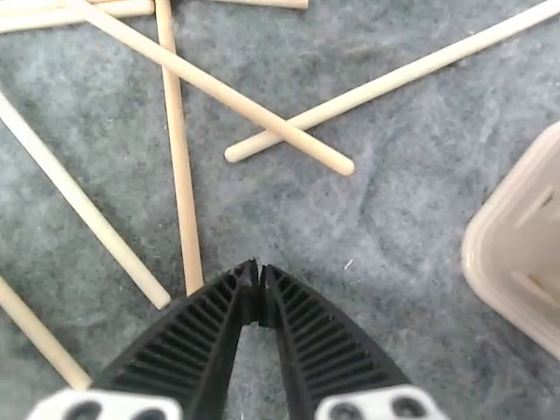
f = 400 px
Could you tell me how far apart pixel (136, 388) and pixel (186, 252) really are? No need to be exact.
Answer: 59 millimetres
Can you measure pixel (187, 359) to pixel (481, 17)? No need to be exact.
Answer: 148 millimetres
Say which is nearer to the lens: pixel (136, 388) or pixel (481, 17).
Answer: pixel (136, 388)
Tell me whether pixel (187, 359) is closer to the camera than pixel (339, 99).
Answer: yes
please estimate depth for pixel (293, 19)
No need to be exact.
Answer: 149 millimetres
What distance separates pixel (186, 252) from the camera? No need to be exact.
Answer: 135 millimetres
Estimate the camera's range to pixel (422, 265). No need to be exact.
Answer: 132 millimetres
